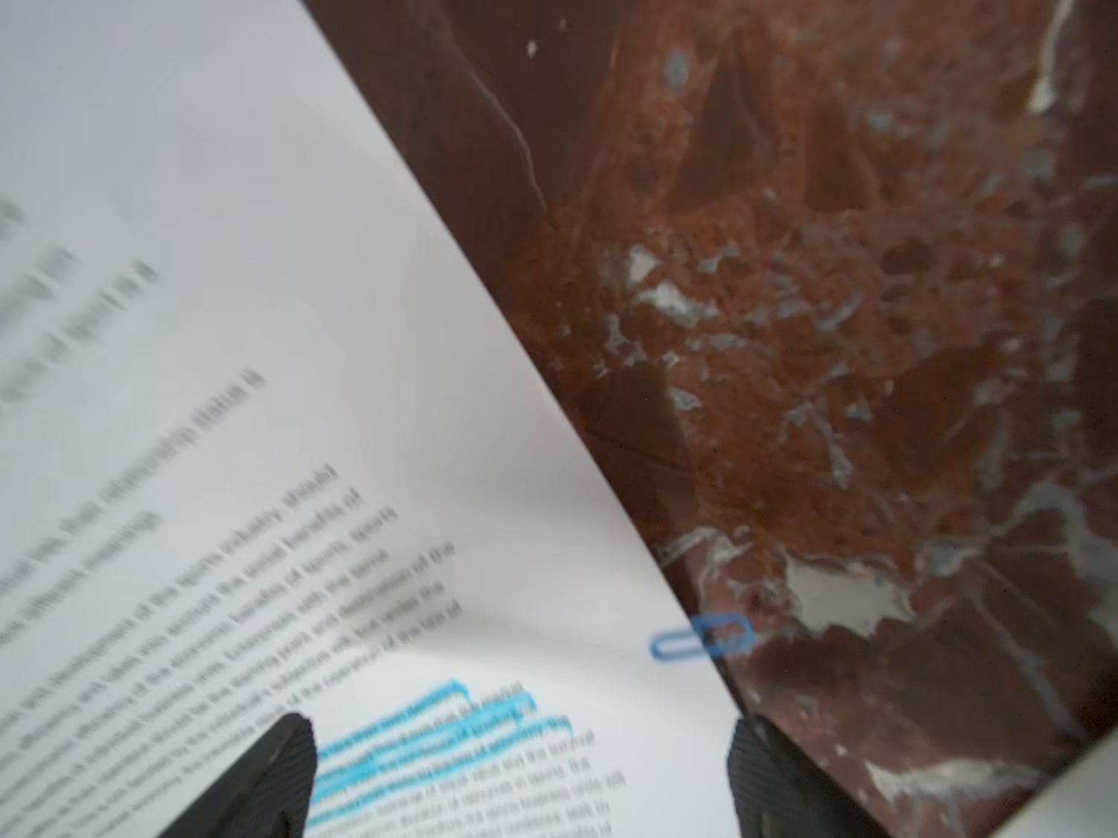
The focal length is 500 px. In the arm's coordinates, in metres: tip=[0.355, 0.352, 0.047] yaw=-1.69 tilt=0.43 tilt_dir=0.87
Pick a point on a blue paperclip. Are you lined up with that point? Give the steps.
Blue paperclip: at (722, 646)
Going straight down, the gripper lands at: (557, 666)
Error right in the picture ≈ 0.035 m
Error up in the picture ≈ 0.009 m
Picture right, in the arm's axes = (cos(yaw), sin(yaw)) = (cos(-1.69), sin(-1.69)) = (-0.119, -0.993)
Picture up, in the arm's axes = (-sin(yaw), cos(yaw)) = (0.993, -0.119)
Move = error right × picture right + error up × picture up = 0.035 × (-0.119, -0.993) + 0.009 × (0.993, -0.119) = (0.005, -0.036) m
New position = tip + move = (0.355, 0.352) + (0.005, -0.036) = (0.360, 0.316) m
Length of the move = √(0.005² + (-0.036)²) = 0.036 m
Lined up (within 0.02 m)? 0.036 ≥ 0.02, so no
